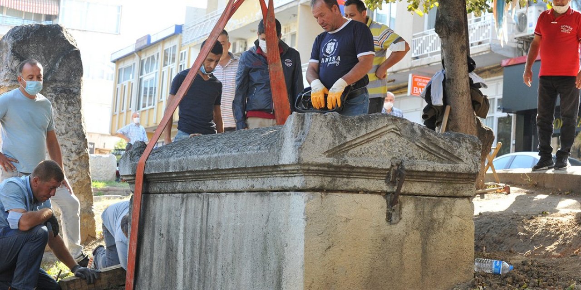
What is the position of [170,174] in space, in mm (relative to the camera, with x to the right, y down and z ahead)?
(-692, 172, 3979)

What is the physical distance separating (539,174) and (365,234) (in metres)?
6.53

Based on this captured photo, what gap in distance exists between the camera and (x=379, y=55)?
21.0ft

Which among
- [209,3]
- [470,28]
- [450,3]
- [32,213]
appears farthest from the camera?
[209,3]

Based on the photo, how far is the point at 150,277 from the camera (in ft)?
13.7

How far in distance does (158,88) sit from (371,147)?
1272 inches

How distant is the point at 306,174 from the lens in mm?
2945

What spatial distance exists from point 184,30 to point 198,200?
1195 inches

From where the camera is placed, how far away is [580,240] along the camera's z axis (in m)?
4.84

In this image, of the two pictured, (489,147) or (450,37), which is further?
(489,147)

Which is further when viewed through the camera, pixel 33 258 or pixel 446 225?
pixel 33 258

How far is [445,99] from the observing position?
22.2ft

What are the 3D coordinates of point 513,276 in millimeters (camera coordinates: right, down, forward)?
(1175, 696, 3631)

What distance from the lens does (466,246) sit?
11.5 feet

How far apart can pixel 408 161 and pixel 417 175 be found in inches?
4.2

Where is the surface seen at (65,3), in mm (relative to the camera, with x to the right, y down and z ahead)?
(-17163, -10768, 52375)

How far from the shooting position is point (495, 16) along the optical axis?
8.17 meters

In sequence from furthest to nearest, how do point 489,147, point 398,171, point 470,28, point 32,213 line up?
1. point 470,28
2. point 489,147
3. point 32,213
4. point 398,171

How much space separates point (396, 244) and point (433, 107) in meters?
3.80

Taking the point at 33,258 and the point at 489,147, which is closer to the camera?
the point at 33,258

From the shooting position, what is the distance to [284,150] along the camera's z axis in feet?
9.81

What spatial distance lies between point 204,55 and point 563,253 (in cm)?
278

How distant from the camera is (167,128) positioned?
20.7 ft
